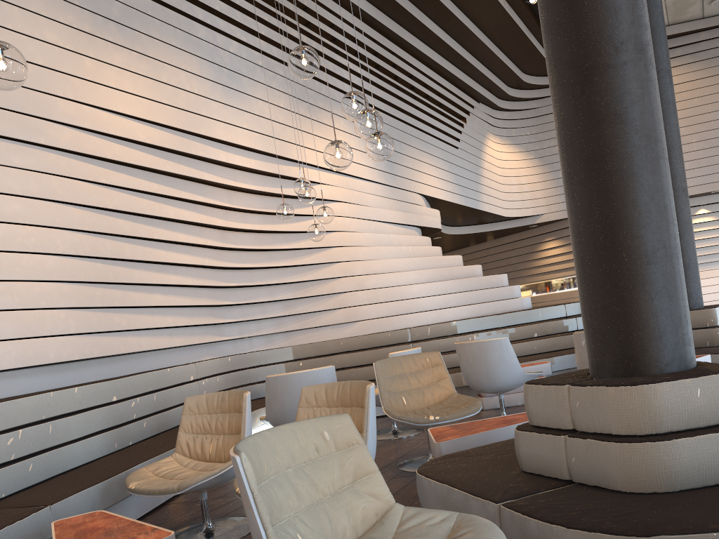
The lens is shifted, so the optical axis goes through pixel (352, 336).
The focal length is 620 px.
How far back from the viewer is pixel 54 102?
165 inches

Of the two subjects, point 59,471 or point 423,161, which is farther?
point 423,161

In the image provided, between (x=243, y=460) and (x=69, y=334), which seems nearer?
(x=243, y=460)

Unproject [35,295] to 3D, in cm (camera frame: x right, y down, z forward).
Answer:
(-202, -26, 395)

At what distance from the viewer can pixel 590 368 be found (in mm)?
2419

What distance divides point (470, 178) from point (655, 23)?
571 cm

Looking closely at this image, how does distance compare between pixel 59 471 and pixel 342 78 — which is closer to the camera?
pixel 59 471

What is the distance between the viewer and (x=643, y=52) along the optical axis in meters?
2.21

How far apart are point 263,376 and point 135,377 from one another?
222 centimetres

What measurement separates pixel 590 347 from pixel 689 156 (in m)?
12.8

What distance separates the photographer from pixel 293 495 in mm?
1872

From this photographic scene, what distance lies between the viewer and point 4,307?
3736 mm

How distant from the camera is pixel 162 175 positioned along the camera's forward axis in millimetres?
5147

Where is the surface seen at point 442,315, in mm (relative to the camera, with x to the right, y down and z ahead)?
(1121, -262, 7739)

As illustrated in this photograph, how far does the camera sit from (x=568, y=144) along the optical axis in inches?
91.8

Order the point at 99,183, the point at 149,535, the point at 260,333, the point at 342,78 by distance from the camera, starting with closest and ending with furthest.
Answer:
the point at 149,535 → the point at 99,183 → the point at 260,333 → the point at 342,78

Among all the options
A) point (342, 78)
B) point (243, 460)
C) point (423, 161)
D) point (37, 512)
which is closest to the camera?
point (243, 460)

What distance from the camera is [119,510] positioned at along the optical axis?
3790mm

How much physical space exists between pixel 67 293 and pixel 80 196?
0.71m

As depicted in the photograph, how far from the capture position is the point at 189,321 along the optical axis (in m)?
5.79

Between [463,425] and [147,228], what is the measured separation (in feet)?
9.96

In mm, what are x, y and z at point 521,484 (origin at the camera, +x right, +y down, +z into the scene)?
(642, 563, 2350)

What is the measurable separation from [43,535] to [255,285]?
4.04 meters
